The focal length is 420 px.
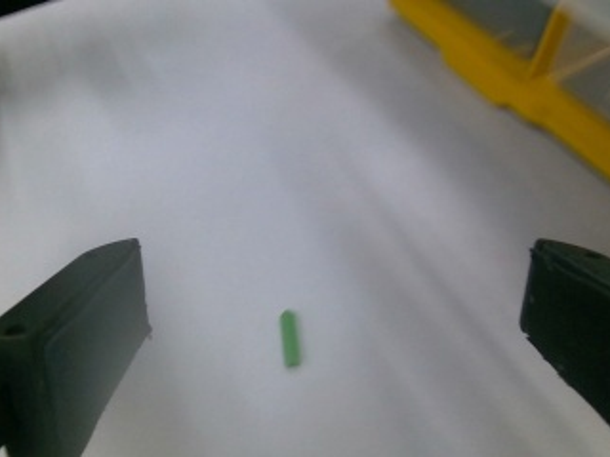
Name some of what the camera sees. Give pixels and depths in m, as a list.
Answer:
- green stick [290,339]: 0.191 m

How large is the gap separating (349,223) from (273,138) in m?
0.082

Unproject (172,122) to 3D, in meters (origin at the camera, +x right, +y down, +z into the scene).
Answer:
(-0.091, -0.073, 0.283)

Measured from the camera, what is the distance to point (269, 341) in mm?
193

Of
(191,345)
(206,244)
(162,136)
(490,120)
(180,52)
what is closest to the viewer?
(191,345)

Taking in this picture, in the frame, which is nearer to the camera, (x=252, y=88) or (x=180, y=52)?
(x=252, y=88)

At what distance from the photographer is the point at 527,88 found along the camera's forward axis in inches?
8.92

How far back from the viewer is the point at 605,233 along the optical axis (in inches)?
7.94

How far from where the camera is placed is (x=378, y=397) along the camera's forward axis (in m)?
0.175

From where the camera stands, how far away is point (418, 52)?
291 mm

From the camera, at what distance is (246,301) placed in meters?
0.205

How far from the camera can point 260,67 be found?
30.4cm

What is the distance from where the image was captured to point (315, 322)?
0.640ft

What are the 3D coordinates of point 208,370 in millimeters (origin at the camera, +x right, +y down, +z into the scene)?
(-44, 65, 189)

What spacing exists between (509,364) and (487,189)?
0.092 m

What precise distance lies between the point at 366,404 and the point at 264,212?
4.45 inches

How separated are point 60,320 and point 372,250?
167 mm

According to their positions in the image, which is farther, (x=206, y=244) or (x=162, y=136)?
(x=162, y=136)
